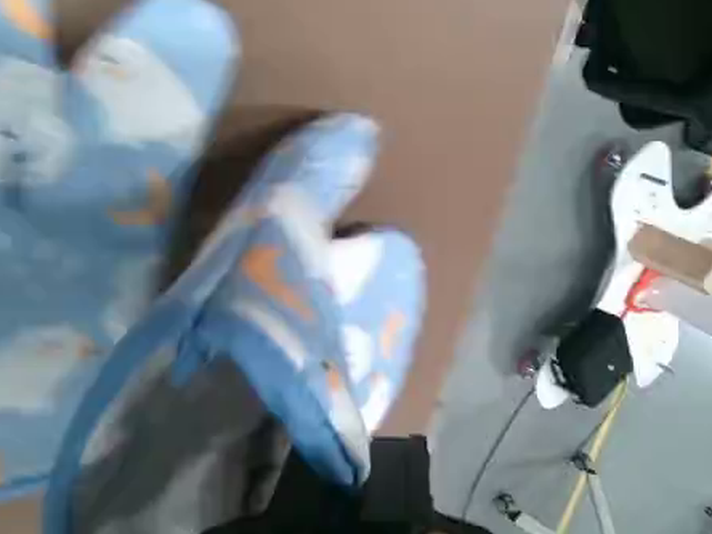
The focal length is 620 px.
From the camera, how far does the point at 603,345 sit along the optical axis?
1752 mm

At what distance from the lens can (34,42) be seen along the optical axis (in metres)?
0.208

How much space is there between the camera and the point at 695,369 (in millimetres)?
2867

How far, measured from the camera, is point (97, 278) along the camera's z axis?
25.3cm

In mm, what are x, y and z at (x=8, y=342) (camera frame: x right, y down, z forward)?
(-130, 28, 241)

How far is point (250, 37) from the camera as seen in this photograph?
0.860 ft

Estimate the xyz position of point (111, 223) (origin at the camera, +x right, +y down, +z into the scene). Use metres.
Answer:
(-0.094, -0.017, 0.247)

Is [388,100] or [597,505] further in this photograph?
[597,505]

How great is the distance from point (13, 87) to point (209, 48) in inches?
2.68

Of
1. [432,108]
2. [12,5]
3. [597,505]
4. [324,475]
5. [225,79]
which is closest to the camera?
[324,475]

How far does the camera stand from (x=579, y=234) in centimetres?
181.2

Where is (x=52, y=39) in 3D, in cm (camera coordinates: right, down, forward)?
(-10.3, -7.8, 21.9)

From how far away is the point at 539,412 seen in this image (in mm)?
2159

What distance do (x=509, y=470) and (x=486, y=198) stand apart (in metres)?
2.050

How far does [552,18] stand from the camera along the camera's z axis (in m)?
0.351

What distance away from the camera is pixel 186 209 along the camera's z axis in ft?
0.890

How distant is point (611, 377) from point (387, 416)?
5.314 feet

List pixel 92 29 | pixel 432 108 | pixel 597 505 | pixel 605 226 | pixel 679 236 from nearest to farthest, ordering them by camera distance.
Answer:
1. pixel 92 29
2. pixel 432 108
3. pixel 679 236
4. pixel 605 226
5. pixel 597 505

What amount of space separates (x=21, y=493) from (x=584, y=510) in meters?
2.953

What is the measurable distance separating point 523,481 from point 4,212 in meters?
2.374

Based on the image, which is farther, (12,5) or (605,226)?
(605,226)

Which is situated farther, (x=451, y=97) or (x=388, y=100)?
(x=451, y=97)

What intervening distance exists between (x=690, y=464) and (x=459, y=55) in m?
3.894
